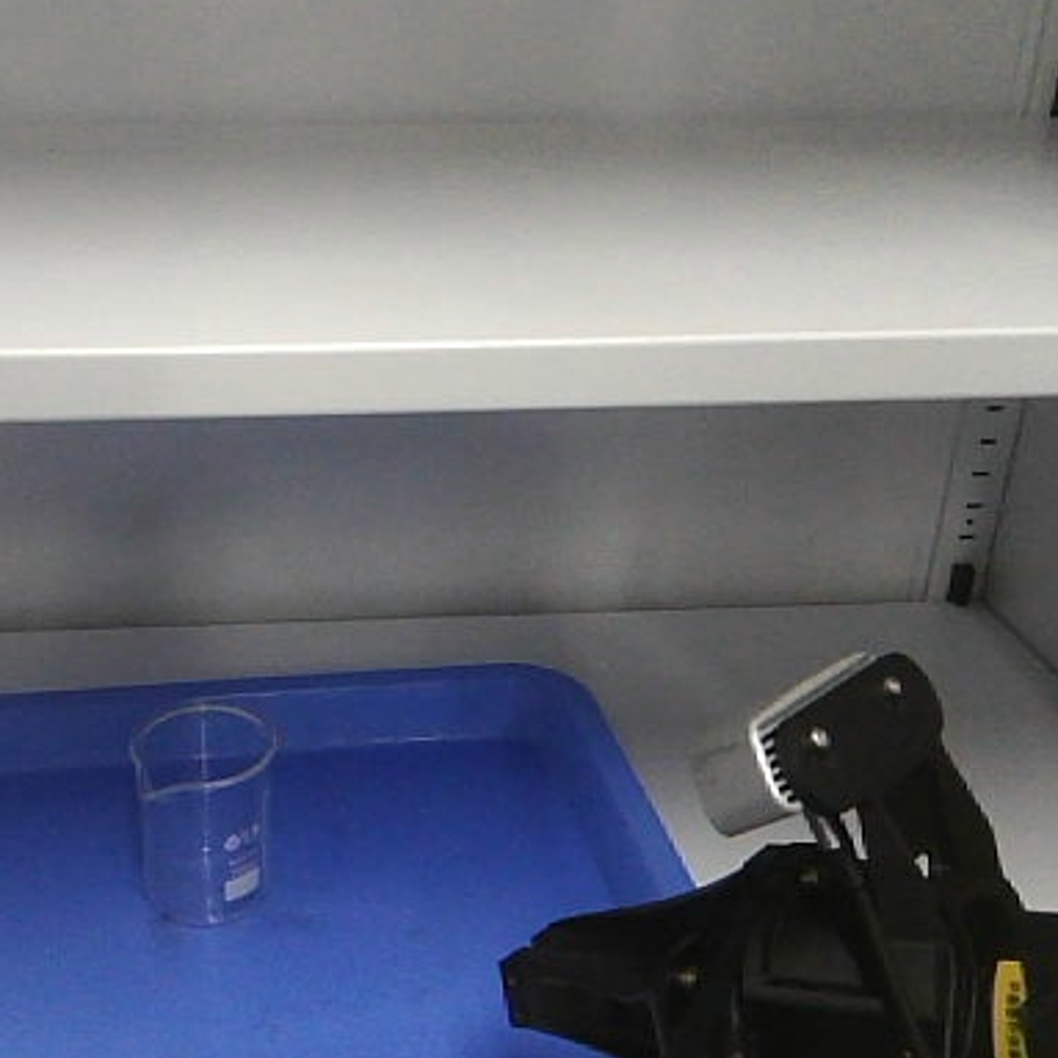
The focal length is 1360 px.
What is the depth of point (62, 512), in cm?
75.2
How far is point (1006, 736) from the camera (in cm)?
68.4
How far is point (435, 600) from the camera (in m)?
0.80
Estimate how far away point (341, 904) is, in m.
0.56
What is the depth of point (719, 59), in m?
0.68
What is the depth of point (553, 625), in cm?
77.7
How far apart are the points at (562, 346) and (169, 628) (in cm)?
46.8
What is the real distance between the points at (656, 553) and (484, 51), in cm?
29.6
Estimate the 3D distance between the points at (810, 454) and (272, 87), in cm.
36.2
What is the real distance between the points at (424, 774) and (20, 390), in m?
0.35
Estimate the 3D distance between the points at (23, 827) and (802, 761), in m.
0.40
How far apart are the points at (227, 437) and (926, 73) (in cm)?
40.7
